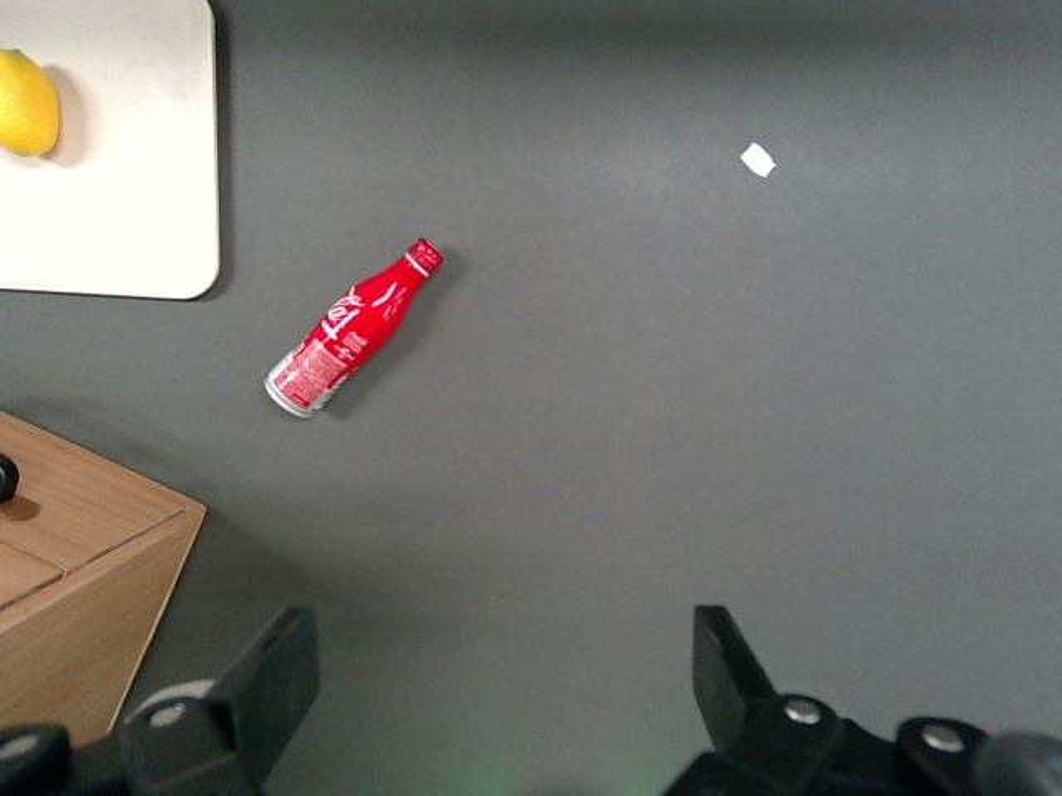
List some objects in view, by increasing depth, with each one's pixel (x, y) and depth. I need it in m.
- wooden drawer box: [93, 551], 0.470 m
- red coca-cola bottle: [370, 312], 0.537 m
- small white paper piece: [757, 160], 0.563 m
- white tray: [125, 203], 0.565 m

